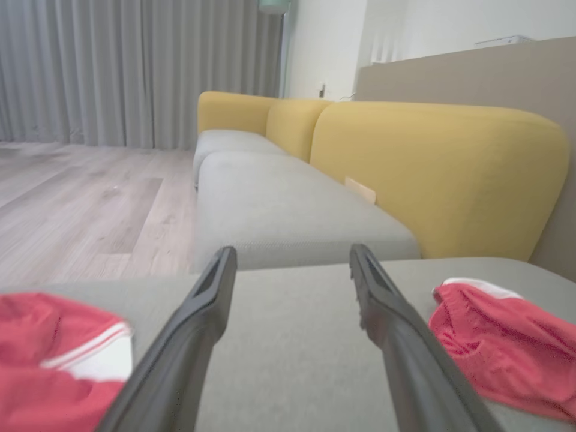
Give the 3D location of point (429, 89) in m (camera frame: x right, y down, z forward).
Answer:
(0.599, -0.537, 1.241)

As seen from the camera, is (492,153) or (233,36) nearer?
(492,153)

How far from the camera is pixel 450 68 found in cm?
113.5

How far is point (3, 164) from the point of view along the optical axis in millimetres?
2174

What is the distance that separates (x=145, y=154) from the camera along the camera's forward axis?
3.007m

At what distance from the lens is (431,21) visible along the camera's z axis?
1.572 metres

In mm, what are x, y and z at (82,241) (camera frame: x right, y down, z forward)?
(-860, 107, 1212)

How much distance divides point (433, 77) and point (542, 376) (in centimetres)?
125.6

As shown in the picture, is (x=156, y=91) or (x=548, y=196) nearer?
(x=548, y=196)

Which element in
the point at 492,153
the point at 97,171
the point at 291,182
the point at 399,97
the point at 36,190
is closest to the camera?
the point at 492,153

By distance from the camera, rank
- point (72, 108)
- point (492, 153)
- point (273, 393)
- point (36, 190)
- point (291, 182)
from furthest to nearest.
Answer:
1. point (72, 108)
2. point (36, 190)
3. point (291, 182)
4. point (492, 153)
5. point (273, 393)

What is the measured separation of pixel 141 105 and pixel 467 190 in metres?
3.409

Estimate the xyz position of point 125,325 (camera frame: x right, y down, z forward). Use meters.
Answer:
(-0.168, 0.113, 0.295)

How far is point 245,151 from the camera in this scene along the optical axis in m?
1.662

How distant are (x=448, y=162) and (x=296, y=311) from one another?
616 mm

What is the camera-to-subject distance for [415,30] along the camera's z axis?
168.5 cm

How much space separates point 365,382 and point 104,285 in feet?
1.143

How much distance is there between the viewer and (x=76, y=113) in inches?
120.74

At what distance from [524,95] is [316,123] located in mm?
960

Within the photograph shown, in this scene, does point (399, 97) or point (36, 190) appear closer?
point (399, 97)

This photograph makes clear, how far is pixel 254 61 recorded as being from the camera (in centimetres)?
339.2

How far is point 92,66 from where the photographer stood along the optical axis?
296.3 centimetres

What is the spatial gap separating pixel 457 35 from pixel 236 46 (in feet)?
8.355
